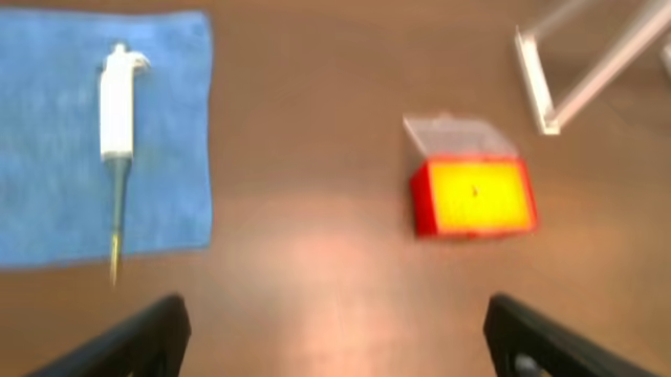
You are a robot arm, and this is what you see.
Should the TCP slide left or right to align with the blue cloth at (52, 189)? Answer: left
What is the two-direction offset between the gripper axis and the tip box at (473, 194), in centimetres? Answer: 14.5 centimetres right, 10.1 centimetres down
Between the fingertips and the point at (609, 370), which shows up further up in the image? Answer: the fingertips
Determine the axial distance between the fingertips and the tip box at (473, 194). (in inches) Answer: about 11.0 inches
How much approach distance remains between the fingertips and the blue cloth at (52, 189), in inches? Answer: about 9.3 inches
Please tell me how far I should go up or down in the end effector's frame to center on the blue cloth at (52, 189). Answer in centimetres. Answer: 8.8 centimetres down
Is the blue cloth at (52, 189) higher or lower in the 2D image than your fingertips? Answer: higher
